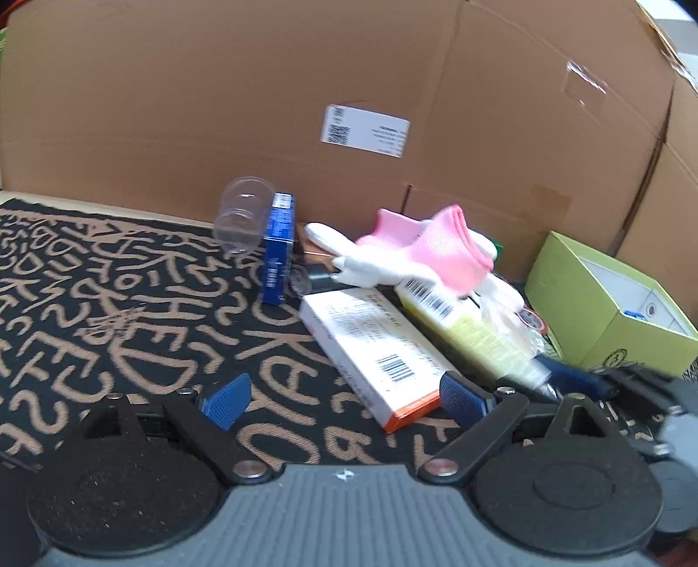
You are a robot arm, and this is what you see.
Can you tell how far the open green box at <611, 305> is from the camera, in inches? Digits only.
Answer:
8.9
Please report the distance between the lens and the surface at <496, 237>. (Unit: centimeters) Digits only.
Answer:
35.7
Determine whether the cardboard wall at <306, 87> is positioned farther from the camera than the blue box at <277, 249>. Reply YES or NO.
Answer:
YES
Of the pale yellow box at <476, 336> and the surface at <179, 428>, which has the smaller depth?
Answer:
surface at <179, 428>
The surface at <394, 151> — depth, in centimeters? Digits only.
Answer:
30.4
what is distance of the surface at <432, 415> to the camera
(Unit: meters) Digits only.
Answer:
0.200
